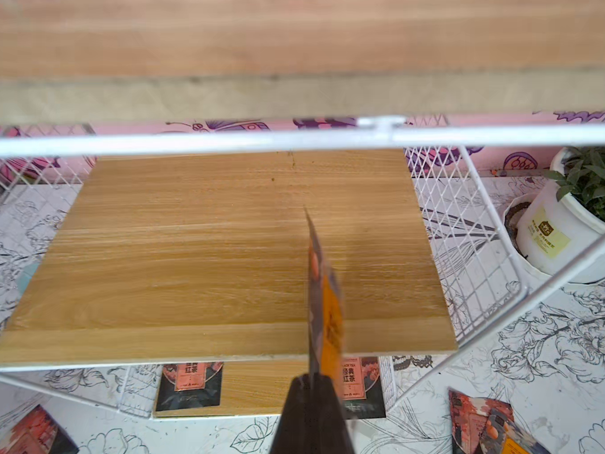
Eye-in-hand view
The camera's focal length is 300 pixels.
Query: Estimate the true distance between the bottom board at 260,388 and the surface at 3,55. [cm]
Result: 40
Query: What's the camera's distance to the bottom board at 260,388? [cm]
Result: 39
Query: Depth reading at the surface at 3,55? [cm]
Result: 6
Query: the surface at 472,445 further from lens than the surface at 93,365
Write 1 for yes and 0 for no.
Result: 1
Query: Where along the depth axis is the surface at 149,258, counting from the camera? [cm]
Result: 23
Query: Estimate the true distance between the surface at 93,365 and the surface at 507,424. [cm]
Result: 44
